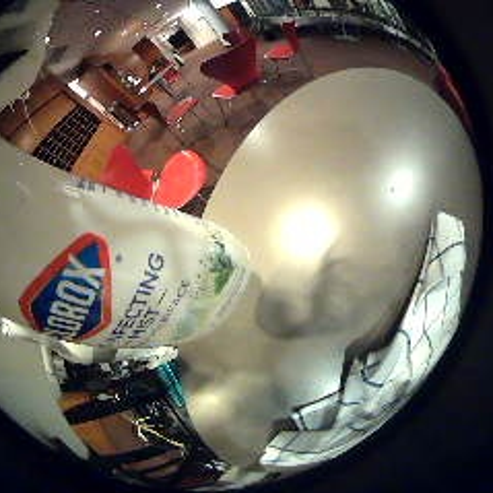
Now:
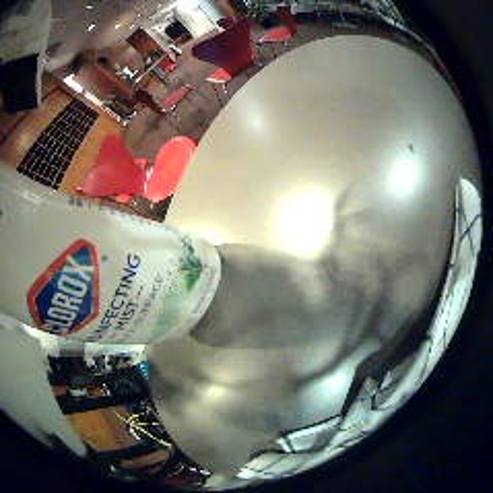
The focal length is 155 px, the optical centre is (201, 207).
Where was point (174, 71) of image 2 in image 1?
[178, 81]
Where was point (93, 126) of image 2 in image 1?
[97, 133]
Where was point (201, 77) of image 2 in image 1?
[204, 89]
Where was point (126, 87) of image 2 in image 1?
[132, 97]
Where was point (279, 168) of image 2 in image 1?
[289, 205]
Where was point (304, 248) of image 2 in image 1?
[305, 266]
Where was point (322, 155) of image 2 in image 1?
[322, 197]
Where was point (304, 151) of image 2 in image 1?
[308, 193]
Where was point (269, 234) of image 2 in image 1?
[281, 255]
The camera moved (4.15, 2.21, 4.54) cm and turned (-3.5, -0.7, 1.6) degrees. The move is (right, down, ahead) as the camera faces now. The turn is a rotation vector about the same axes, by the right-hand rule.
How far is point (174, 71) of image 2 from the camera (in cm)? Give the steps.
In image 1: (178, 81)
Lens distortion: too large to triangulate
Estimated depth: about 342.6 cm
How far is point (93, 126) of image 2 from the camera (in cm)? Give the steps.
In image 1: (97, 133)
Lens distortion: too large to triangulate
Estimated depth: about 294.5 cm
